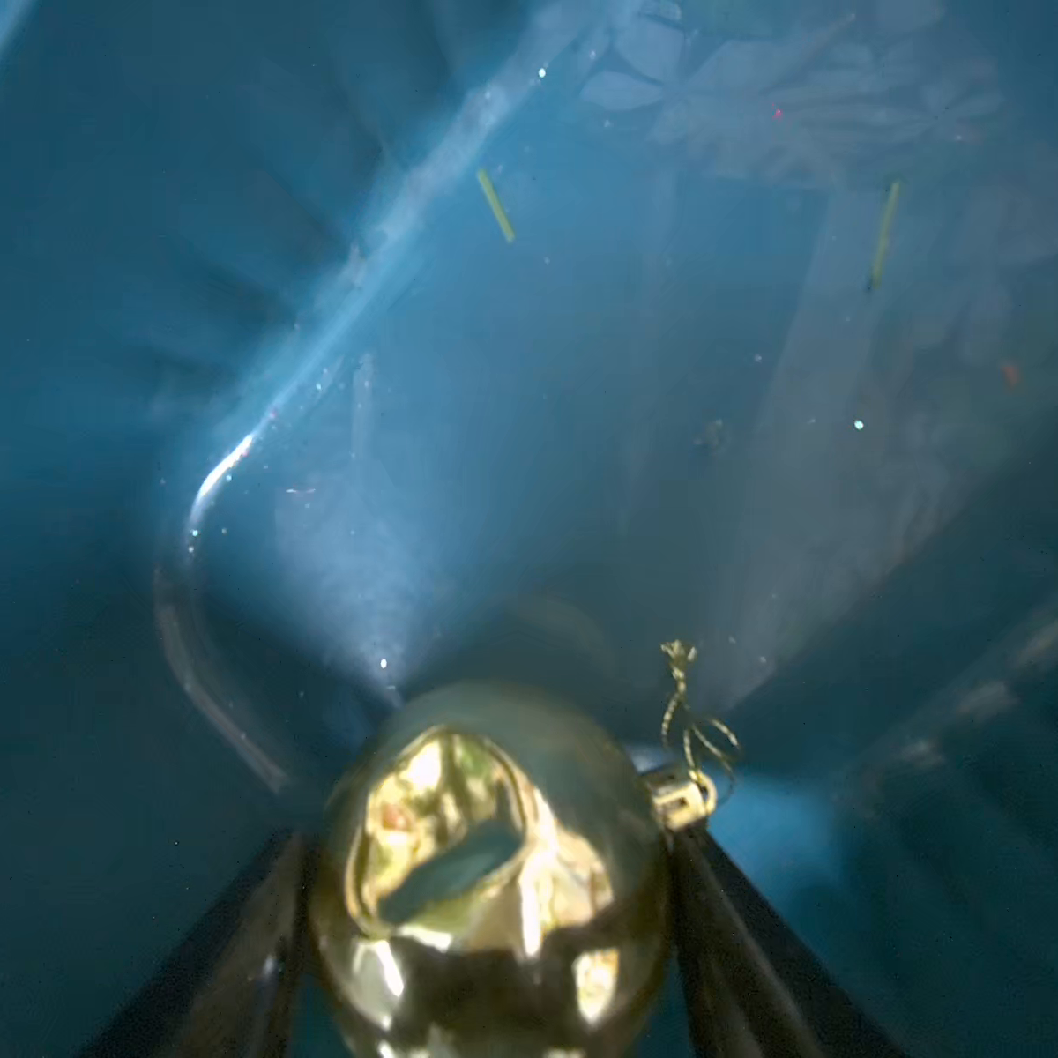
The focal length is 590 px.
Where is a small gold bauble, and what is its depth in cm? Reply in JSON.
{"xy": [487, 901], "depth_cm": 7.3}
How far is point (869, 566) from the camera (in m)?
0.11
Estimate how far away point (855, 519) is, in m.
0.11
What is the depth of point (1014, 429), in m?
0.10
